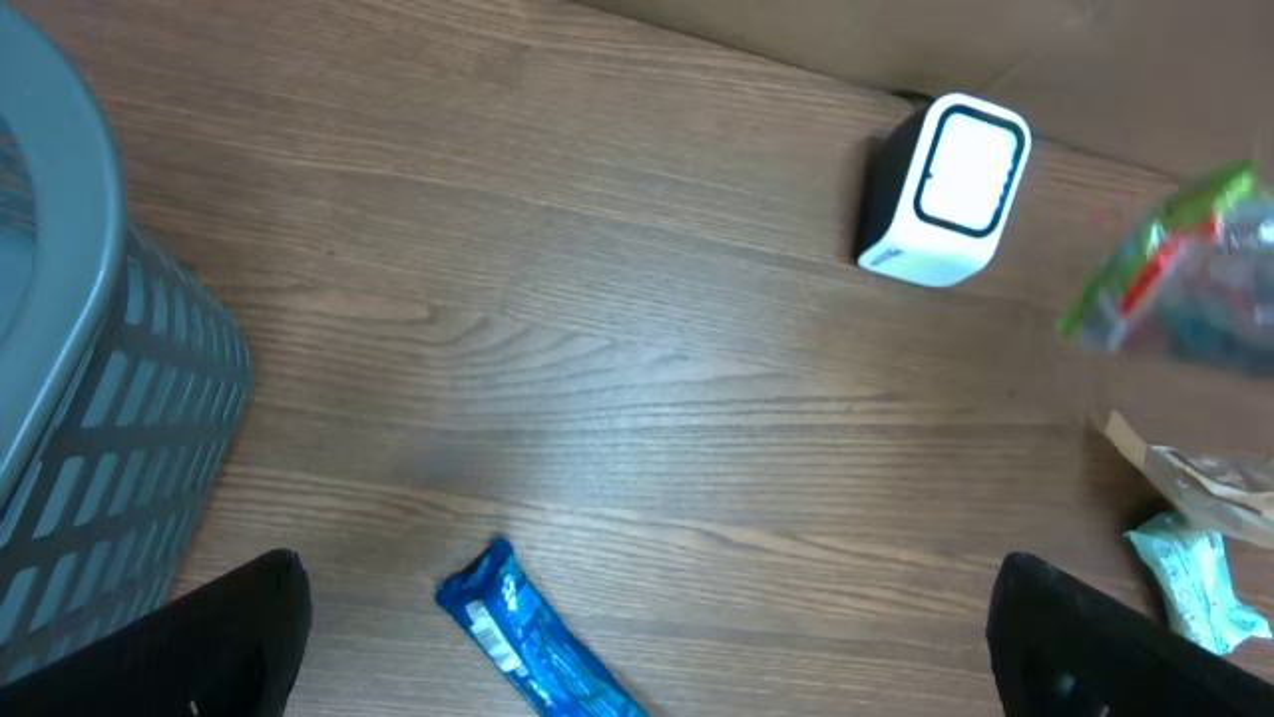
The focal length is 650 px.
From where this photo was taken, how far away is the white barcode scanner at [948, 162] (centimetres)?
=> 45.8 cm
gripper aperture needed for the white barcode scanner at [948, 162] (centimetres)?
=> 11.3 cm
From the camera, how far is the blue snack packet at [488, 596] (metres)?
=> 0.418 m
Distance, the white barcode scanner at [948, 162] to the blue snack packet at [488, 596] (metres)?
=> 0.435 m
